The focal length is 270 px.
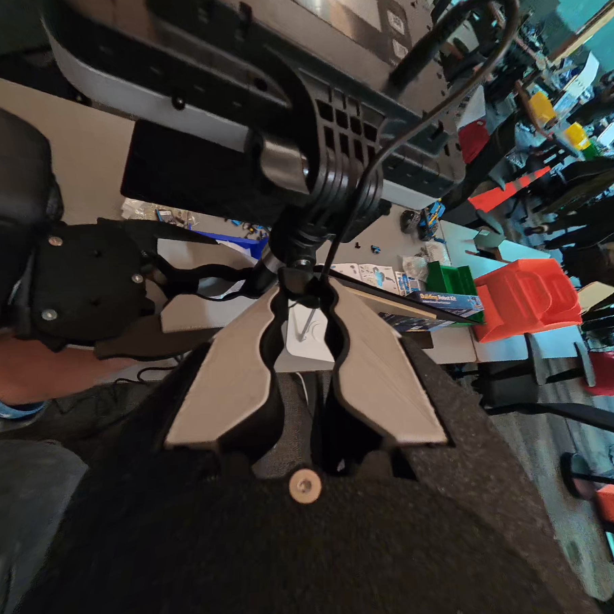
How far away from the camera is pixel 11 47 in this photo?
744mm

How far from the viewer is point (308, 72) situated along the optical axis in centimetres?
11.1

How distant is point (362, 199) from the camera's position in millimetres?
116

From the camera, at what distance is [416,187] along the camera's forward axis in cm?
16.5

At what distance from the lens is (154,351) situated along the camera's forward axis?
15.5 cm

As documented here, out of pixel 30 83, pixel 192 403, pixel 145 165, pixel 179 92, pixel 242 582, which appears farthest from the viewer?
pixel 30 83

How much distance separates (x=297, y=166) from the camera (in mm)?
106

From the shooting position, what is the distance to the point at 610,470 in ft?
9.053

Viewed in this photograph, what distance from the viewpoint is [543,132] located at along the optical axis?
9.777 ft

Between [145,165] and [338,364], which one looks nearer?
[338,364]

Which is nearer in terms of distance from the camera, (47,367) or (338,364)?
(338,364)

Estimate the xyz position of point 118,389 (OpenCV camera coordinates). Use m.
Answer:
(-0.796, 0.350, 1.154)

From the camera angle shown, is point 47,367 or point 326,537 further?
point 47,367

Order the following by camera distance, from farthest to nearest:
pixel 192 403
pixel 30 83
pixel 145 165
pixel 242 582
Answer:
pixel 30 83
pixel 145 165
pixel 192 403
pixel 242 582

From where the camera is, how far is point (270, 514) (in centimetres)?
4.7

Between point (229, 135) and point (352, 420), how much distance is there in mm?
124

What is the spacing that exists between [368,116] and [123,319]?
161 millimetres

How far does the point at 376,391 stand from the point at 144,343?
13.6 centimetres

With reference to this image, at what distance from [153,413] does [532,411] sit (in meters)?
1.717

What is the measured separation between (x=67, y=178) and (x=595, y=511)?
13.988 ft

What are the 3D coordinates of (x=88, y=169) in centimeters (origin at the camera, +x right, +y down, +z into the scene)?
(-56.7, -35.8, 72.2)

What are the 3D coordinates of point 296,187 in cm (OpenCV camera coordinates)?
(-0.4, -4.5, 10.5)

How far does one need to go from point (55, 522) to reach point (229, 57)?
0.534 meters
